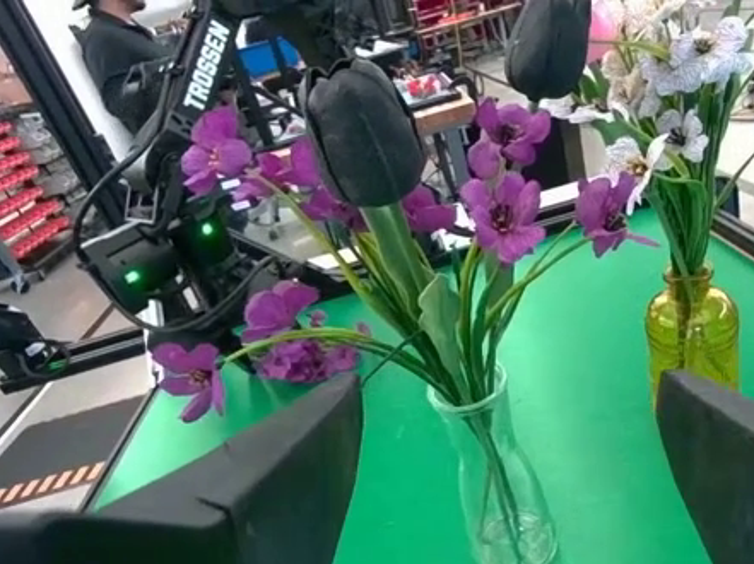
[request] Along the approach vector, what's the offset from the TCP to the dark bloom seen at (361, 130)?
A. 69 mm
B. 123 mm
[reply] A
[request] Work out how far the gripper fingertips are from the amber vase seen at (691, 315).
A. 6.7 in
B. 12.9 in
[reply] B
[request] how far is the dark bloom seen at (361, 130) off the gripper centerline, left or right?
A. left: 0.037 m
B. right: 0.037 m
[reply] A
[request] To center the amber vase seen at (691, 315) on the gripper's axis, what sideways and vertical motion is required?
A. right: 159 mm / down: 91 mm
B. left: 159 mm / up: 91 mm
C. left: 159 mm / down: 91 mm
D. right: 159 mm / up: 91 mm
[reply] A
